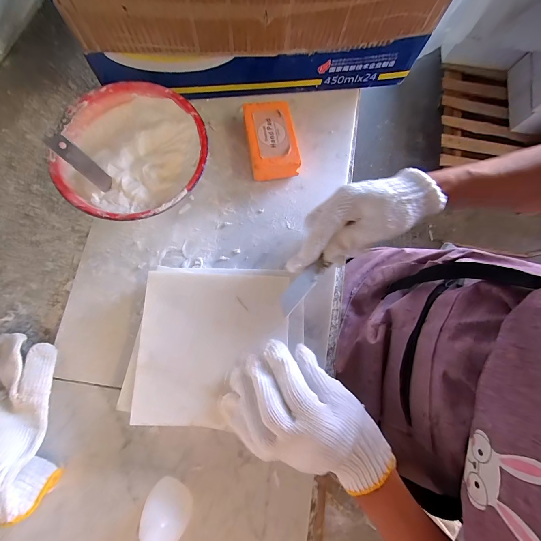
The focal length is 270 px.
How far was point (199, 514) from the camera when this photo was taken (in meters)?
0.273

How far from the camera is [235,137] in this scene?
0.363 metres

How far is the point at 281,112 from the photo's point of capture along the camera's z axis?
0.338 m

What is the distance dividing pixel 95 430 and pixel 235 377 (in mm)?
164

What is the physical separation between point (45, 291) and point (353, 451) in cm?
37.4

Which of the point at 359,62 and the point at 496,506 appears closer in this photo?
the point at 496,506

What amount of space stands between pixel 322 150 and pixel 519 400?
32.8cm

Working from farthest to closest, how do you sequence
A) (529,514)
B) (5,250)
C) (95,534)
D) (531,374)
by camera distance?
(5,250) → (95,534) → (531,374) → (529,514)

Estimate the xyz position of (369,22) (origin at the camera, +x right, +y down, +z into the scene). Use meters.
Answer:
(0.107, -0.268, 0.289)

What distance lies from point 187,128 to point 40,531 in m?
0.447

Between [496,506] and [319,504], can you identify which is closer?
[496,506]

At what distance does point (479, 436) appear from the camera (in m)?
0.201

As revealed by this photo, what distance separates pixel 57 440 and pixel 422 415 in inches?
15.12

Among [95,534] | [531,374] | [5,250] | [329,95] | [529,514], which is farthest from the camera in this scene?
[329,95]

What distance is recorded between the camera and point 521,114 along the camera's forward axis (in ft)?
4.133

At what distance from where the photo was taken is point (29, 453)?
0.243 meters

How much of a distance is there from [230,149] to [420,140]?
3.918 feet

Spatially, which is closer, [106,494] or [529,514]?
[529,514]

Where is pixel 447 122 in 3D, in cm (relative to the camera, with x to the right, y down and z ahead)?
(74.9, -62.7, 113.5)

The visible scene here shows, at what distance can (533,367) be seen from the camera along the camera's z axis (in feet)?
0.633

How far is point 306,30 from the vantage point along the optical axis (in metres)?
0.288

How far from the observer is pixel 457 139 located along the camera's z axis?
3.643ft

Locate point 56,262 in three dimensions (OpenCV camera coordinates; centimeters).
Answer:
(-26.0, -1.0, 32.6)
